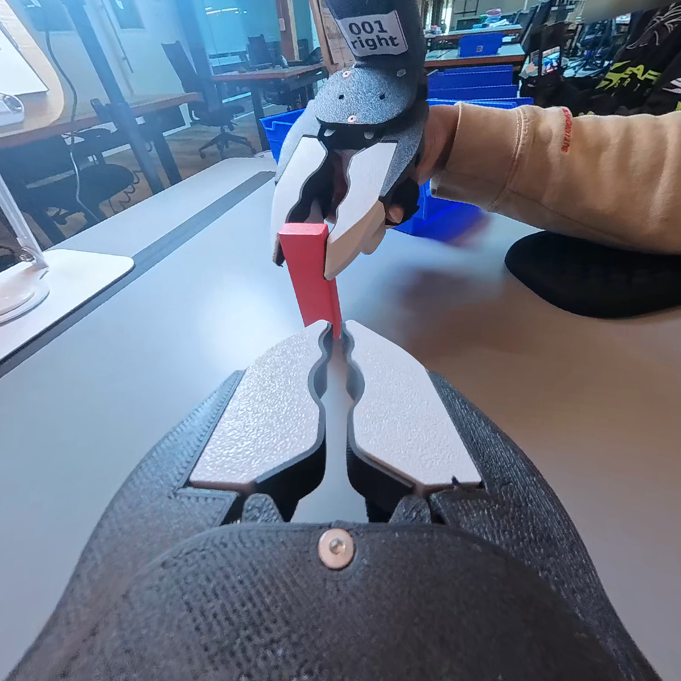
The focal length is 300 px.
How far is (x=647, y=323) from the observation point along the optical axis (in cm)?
24.3

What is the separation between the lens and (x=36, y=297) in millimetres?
315

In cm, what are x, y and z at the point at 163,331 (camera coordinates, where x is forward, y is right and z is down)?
(27.5, -16.5, -0.7)

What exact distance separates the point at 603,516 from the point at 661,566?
0.080ft

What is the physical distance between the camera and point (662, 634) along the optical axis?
4.74 inches

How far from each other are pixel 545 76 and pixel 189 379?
111.8cm

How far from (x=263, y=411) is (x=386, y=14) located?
0.23 meters

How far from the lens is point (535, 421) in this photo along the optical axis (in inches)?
7.47

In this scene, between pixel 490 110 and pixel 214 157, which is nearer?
pixel 490 110

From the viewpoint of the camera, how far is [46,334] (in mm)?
283

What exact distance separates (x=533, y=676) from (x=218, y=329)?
278mm

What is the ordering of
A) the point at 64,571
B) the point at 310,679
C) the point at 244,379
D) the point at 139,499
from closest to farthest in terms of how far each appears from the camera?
the point at 310,679 → the point at 139,499 → the point at 244,379 → the point at 64,571

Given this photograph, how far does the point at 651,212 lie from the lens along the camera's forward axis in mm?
240

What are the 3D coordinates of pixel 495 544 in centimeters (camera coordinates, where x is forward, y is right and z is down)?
(5.4, 2.8, 3.7)

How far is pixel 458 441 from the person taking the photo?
0.240ft

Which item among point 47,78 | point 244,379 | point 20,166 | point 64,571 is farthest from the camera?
point 20,166

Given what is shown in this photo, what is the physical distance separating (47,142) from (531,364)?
226.1 centimetres

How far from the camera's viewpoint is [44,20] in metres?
3.10

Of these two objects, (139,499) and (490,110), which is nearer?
(139,499)

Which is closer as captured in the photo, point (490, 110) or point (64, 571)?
point (64, 571)

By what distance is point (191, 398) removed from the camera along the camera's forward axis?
8.62 inches

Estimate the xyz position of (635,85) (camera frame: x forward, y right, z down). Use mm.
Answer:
(741, 713, -616)

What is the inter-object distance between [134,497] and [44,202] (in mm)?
2337
